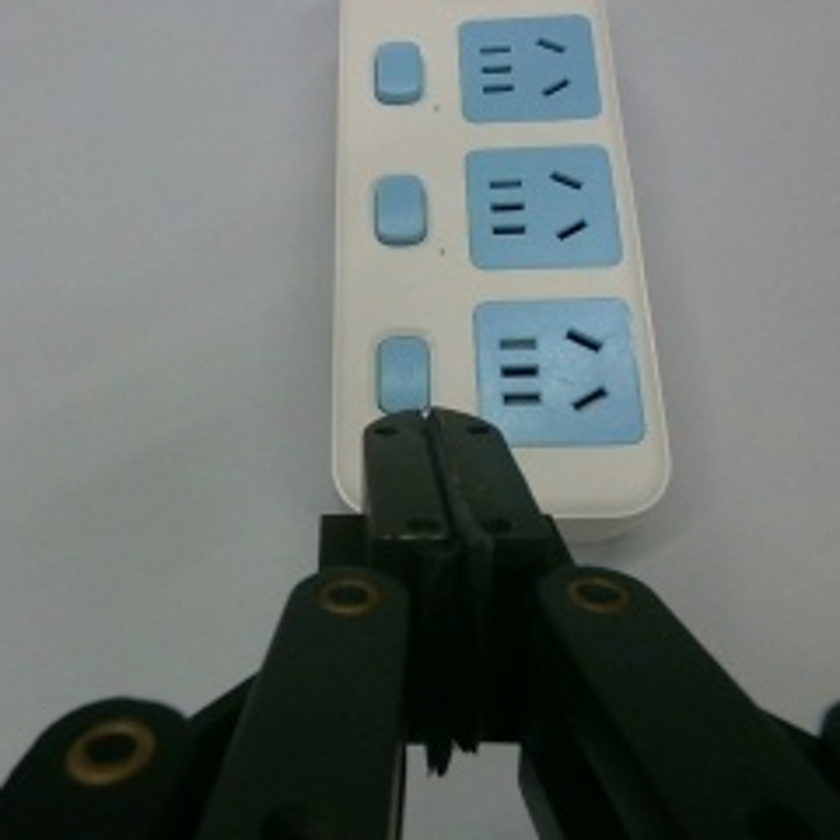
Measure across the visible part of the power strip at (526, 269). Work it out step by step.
Physical size ~ 6.9 cm
Edges: (337, 269), (642, 269)
Apparent size = 642 - 337 = 305 px
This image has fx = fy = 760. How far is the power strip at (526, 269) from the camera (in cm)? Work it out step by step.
Depth = focal length * physical size / apparent size = 760 * 6.9 / 305 = 17.2 cm
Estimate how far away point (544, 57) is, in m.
0.194
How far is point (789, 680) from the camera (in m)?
0.168
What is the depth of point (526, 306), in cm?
16.9
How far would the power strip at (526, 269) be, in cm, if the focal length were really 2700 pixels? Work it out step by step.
Depth = focal length * physical size / apparent size = 2700 * 6.9 / 305 = 61.1 cm
